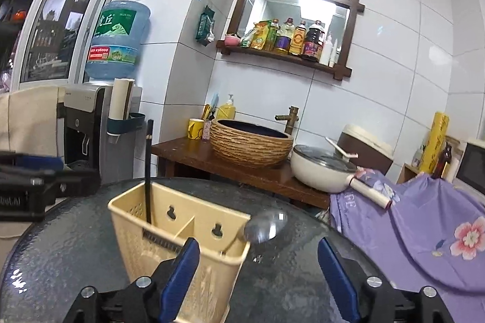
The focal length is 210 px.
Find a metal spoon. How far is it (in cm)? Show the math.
Location: (264, 226)
Edge pixels: (248, 220), (256, 243)
Apparent span = √((256 - 248)² + (243 - 220)²) = 24 px
Physical span ≈ 2.2 cm
Depth = focal length · physical span / apparent span = 210 · 2.2 / 24 = 19.3 cm
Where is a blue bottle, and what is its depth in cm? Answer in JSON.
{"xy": [113, 55], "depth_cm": 60.1}
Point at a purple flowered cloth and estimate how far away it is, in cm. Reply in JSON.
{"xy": [420, 253], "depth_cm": 51.6}
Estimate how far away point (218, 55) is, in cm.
109.0
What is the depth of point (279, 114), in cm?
114.0
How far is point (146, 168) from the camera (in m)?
0.217
